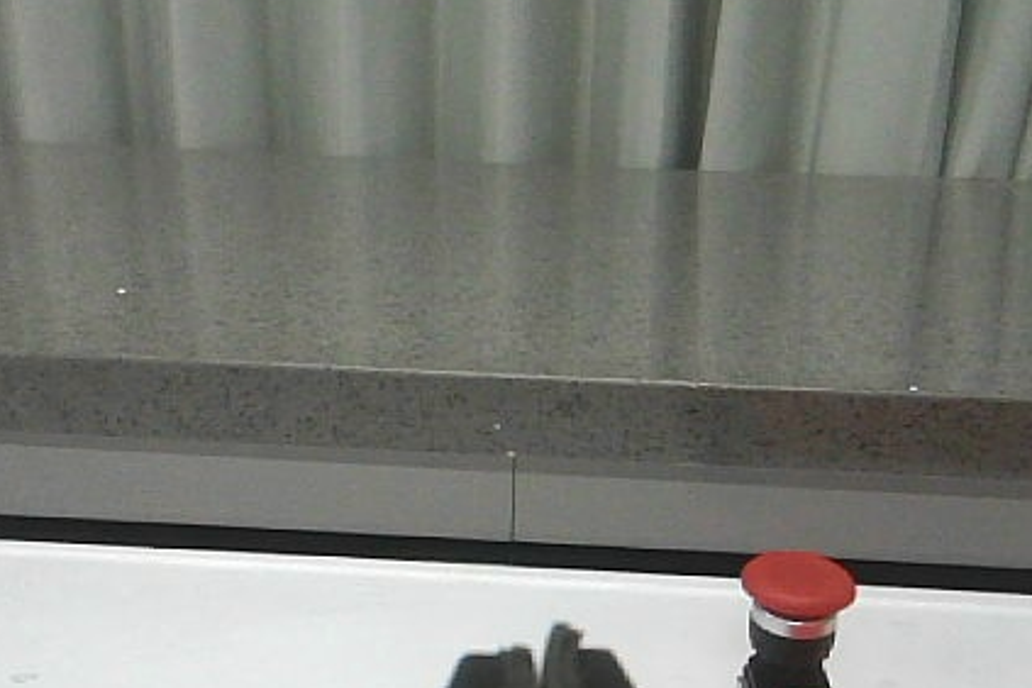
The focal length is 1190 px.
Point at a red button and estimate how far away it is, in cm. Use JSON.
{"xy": [801, 586], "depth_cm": 40.4}
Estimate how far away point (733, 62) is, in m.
1.07
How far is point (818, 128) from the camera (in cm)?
111.0
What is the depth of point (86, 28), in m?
1.14
